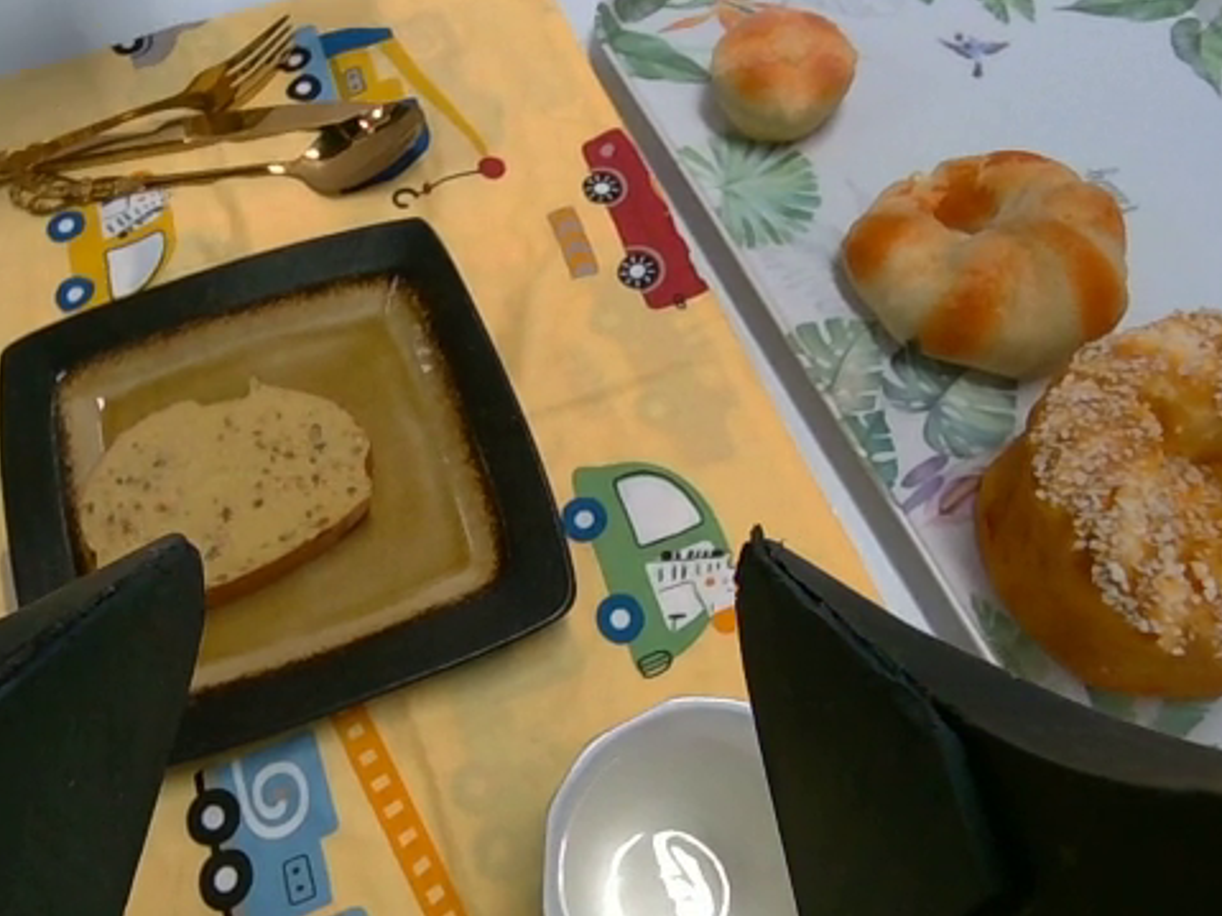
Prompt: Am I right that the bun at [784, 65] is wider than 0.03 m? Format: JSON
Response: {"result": true}

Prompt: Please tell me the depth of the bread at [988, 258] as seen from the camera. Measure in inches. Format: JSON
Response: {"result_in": 15.2}

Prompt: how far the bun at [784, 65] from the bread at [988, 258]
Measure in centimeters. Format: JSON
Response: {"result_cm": 13.2}

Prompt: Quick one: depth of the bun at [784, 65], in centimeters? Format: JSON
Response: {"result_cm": 44.7}

